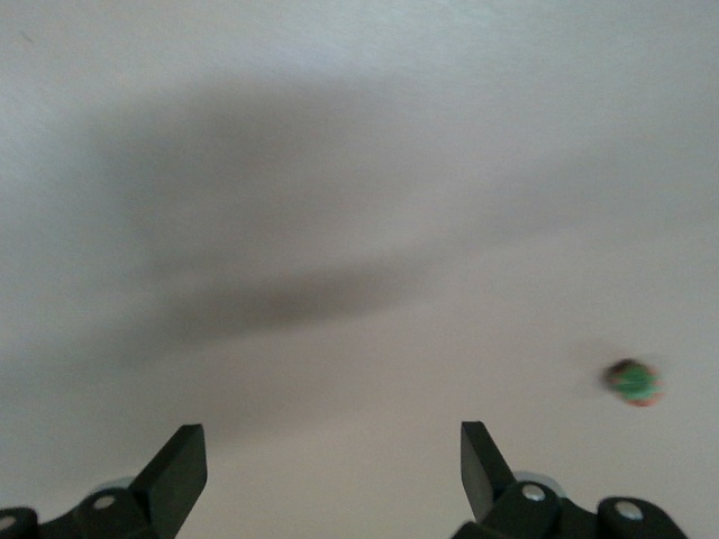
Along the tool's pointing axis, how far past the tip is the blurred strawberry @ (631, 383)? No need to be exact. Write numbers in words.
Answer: Fifteen centimetres
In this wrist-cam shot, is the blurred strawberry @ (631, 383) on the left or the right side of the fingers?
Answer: Right
